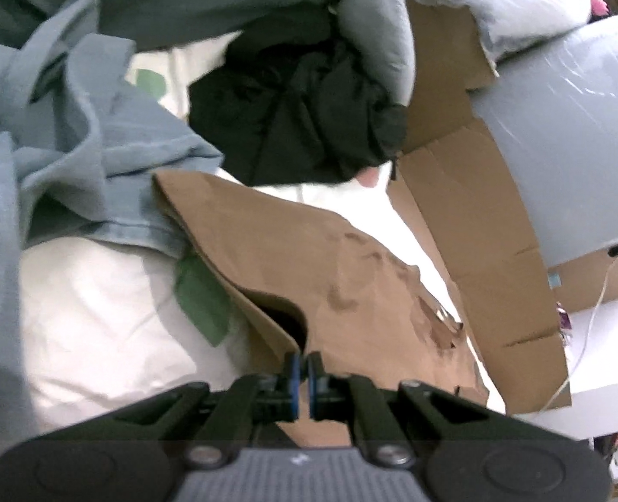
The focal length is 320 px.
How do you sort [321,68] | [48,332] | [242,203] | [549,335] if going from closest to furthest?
[48,332] → [242,203] → [321,68] → [549,335]

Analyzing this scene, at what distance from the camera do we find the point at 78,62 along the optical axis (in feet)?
0.55

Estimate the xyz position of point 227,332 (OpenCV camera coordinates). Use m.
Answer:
(-0.064, 0.064, 0.243)

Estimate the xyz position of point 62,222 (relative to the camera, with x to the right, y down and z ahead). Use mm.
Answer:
(-179, -26, 184)

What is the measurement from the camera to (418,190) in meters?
0.68

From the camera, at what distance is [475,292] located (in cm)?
64.7

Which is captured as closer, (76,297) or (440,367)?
(76,297)

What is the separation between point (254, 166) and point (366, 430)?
291mm

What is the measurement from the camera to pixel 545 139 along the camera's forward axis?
1.594 feet

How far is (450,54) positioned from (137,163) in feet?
1.90

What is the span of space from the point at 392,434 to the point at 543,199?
0.67m

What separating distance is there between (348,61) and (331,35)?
0.04 m

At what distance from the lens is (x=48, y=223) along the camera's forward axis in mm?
176

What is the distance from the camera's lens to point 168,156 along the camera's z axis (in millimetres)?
255

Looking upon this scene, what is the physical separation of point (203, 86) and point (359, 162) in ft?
0.64

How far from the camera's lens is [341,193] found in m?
0.38

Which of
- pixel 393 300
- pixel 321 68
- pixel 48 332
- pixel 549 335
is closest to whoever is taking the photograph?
pixel 48 332

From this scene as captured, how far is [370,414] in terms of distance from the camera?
0.235 feet

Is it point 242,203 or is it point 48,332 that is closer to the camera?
point 48,332

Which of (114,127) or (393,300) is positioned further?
(393,300)

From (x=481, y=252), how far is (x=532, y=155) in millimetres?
240

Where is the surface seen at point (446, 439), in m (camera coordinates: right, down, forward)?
(0.031, 0.041, 0.058)

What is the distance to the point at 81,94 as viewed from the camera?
0.16m
